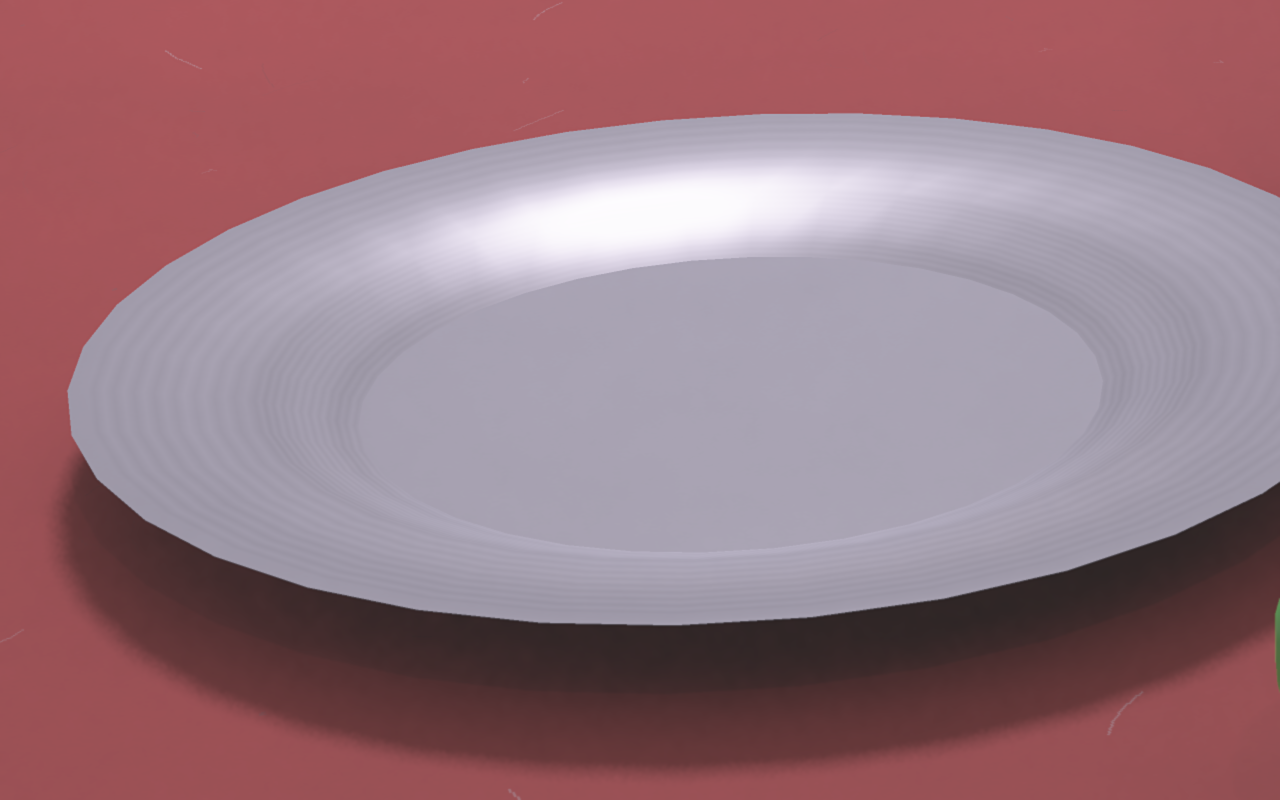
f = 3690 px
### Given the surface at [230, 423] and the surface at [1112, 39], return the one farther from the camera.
The surface at [1112, 39]

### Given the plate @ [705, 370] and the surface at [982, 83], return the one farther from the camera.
The surface at [982, 83]

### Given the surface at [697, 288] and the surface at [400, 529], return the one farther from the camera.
The surface at [697, 288]

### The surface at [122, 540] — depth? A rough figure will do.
54 centimetres

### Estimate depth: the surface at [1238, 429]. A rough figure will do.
52 centimetres

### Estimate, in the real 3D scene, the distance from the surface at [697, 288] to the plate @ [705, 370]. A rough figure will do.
3 centimetres

